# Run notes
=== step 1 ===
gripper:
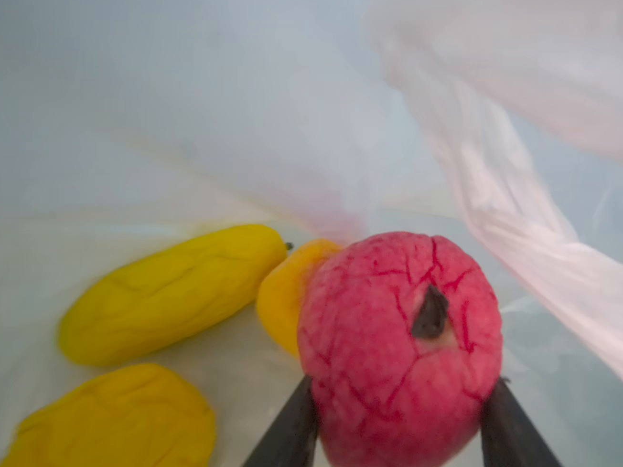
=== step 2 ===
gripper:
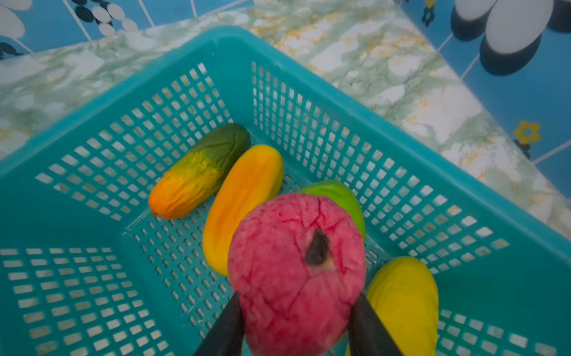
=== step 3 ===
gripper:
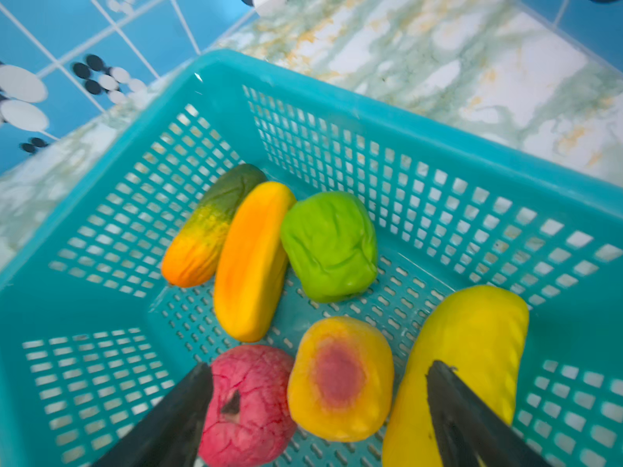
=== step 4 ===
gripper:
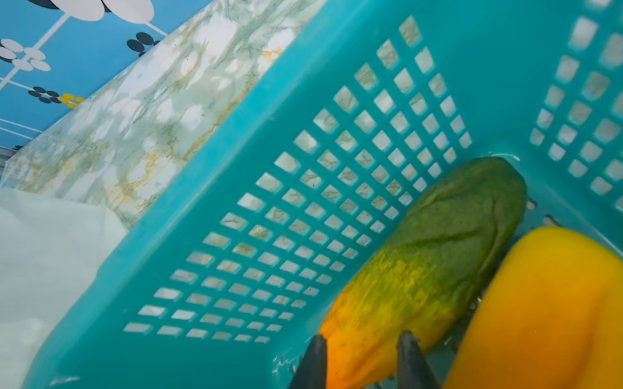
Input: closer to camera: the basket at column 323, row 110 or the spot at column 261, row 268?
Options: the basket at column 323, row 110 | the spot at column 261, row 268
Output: the basket at column 323, row 110
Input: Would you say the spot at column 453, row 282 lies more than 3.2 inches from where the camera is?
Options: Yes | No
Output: Yes
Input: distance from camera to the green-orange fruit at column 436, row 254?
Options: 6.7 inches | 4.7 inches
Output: 4.7 inches
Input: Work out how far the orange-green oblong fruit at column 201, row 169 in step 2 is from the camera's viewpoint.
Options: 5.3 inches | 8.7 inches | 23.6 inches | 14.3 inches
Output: 8.7 inches
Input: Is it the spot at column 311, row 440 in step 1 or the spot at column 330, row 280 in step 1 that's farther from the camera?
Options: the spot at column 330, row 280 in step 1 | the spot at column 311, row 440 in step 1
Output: the spot at column 330, row 280 in step 1
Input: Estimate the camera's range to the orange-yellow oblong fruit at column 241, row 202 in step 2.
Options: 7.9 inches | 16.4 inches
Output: 7.9 inches
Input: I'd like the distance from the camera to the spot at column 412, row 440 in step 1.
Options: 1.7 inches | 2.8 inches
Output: 2.8 inches
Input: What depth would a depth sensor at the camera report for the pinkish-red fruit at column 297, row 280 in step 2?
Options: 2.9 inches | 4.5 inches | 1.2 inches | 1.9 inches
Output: 2.9 inches
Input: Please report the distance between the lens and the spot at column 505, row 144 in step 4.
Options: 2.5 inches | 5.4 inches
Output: 5.4 inches
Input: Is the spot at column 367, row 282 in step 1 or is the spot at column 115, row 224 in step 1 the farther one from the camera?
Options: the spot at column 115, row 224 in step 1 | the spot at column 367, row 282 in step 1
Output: the spot at column 115, row 224 in step 1
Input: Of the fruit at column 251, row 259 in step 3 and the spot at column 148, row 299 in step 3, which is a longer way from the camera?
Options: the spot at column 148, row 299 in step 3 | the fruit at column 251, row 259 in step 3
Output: the spot at column 148, row 299 in step 3
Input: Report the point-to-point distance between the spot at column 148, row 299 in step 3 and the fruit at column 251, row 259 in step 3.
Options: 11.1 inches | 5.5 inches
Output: 5.5 inches
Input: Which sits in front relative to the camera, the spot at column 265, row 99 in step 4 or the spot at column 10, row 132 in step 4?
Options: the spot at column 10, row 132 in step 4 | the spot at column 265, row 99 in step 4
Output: the spot at column 265, row 99 in step 4
